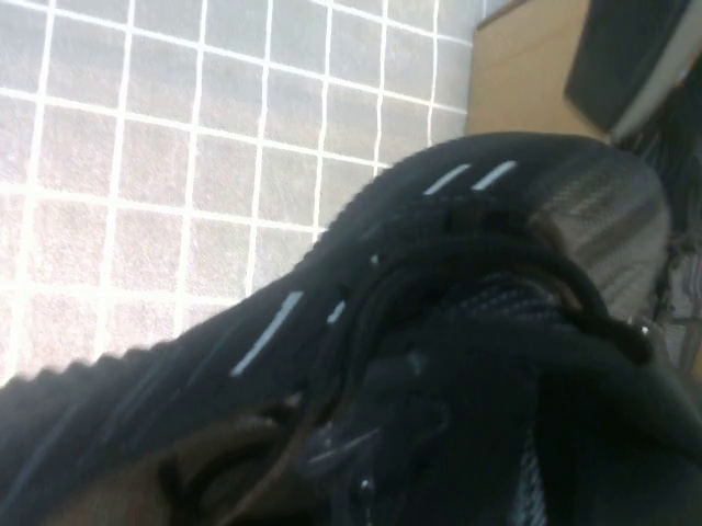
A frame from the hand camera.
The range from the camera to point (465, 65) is 45.8 cm.
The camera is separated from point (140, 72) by 35.8 cm.
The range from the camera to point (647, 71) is 14.1 cm.
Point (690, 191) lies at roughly 43.4 cm from the camera.
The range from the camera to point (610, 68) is 14.8 cm.
